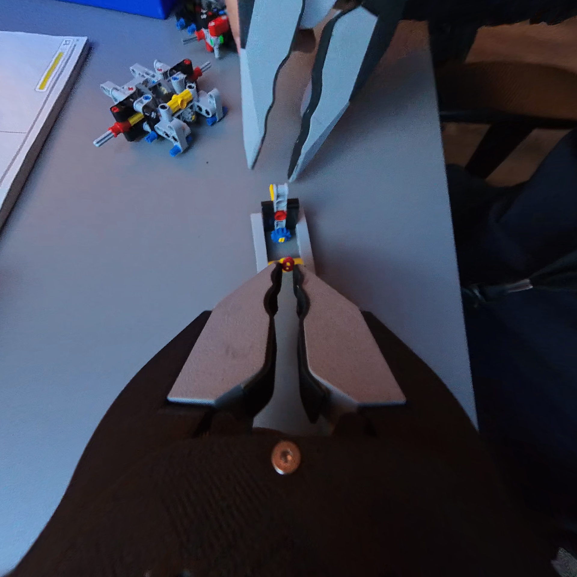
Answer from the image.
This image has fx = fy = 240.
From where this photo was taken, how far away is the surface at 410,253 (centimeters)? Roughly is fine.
19

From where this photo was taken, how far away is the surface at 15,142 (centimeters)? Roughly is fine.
19

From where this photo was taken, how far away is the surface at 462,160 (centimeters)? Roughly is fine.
108

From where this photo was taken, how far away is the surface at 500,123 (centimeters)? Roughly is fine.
30

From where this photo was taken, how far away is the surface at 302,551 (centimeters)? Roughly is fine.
4

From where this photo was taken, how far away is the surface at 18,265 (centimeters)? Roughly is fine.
17

